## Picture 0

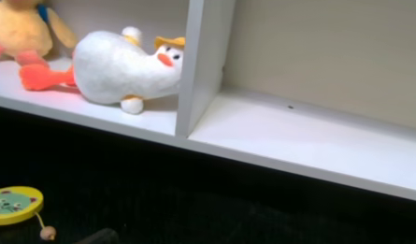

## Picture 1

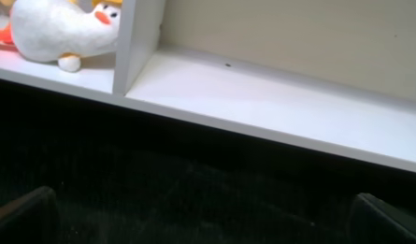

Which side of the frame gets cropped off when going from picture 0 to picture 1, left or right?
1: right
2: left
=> 2
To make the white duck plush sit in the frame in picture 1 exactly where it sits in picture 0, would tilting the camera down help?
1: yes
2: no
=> 2
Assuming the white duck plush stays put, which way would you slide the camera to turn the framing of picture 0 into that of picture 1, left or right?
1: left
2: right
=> 2
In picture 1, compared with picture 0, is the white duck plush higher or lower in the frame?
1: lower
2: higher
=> 2
